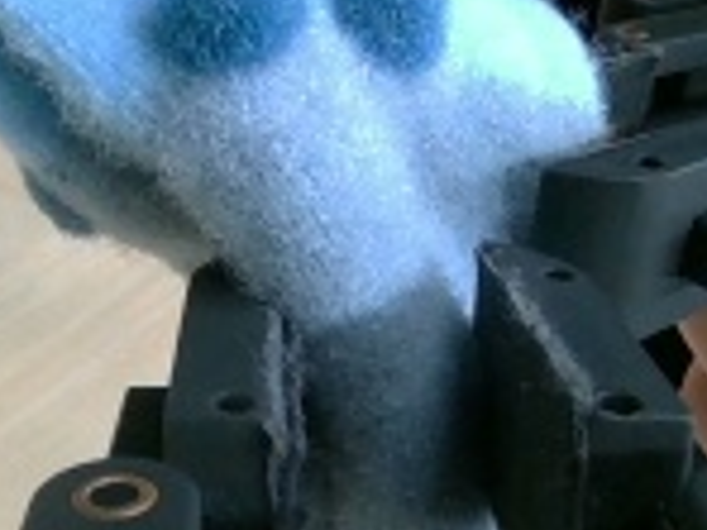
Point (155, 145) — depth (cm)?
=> Approximately 8.3 cm
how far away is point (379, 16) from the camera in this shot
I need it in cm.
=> Approximately 9.1 cm
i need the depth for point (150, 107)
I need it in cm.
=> Approximately 8.2 cm
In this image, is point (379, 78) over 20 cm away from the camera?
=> No
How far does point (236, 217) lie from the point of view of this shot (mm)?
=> Approximately 83 mm
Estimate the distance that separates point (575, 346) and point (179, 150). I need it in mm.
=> Approximately 34 mm
